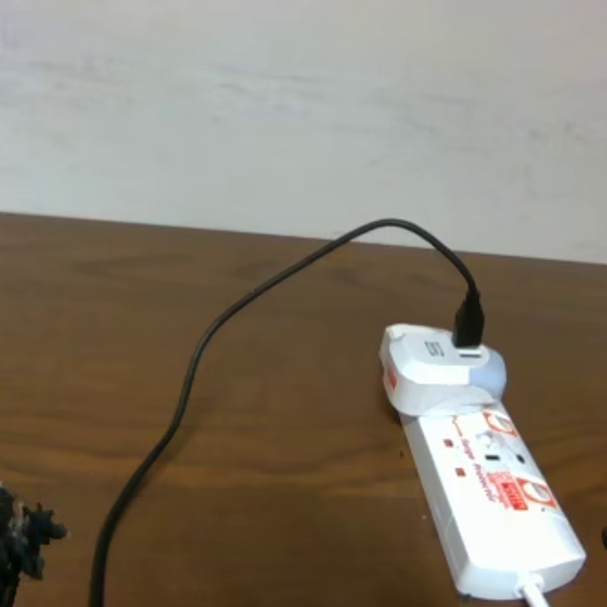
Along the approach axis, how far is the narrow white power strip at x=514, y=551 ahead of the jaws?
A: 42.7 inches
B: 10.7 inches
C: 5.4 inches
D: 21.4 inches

C

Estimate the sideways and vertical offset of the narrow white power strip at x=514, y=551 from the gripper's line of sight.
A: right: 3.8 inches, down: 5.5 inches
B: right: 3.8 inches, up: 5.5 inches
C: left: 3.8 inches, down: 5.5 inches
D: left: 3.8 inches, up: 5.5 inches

A

